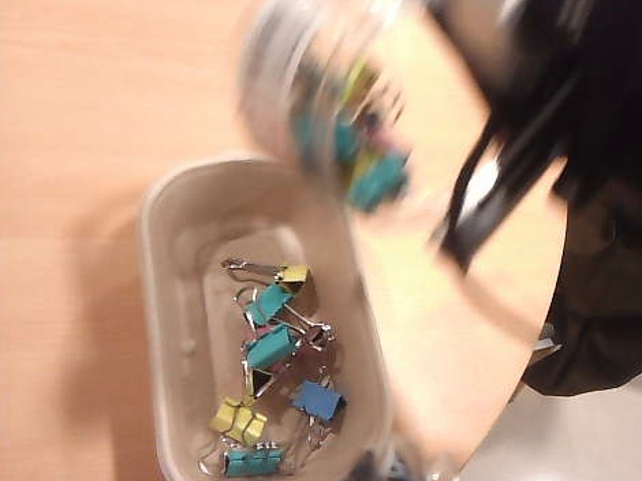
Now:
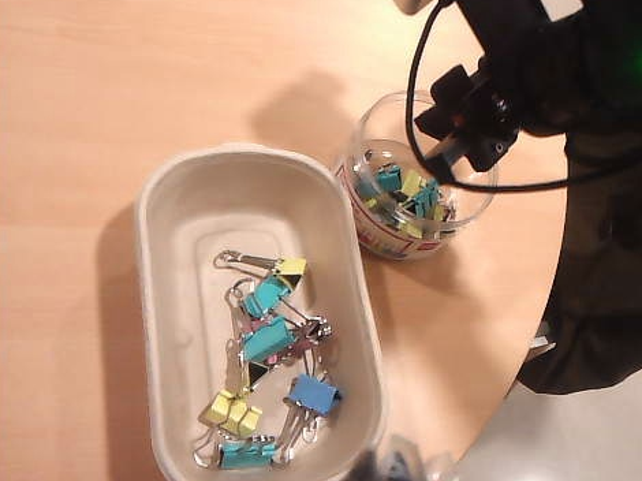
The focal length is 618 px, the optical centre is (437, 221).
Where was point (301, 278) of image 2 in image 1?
[303, 284]
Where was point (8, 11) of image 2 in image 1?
[9, 25]
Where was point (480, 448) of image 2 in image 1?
[487, 452]
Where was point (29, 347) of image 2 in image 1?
[34, 359]
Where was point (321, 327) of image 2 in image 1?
[324, 333]
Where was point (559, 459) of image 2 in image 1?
[567, 461]
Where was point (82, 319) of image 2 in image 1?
[87, 329]
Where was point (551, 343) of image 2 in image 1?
[556, 345]
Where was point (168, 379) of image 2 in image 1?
[173, 388]
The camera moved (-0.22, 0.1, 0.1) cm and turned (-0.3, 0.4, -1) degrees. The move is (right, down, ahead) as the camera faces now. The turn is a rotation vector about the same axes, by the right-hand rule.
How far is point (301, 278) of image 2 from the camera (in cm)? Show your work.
In image 1: (303, 284)
Lens distortion: small
Corrected for the turn = (303, 284) rotated by (0.3, -0.4, 1) degrees = (297, 278)
Disparity in x = 297 − 301 = -4 px, too small to triangulate
Estimated depth ≈ 38.2 cm
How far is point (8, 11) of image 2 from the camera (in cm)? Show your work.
In image 1: (9, 25)
Lens distortion: small
Corrected for the turn = (9, 25) rotated by (0.3, -0.4, 1) degrees = (5, 13)
Disparity in x = 5 − 8 = -3 px, too small to triangulate
Estimated depth ≈ 37.2 cm
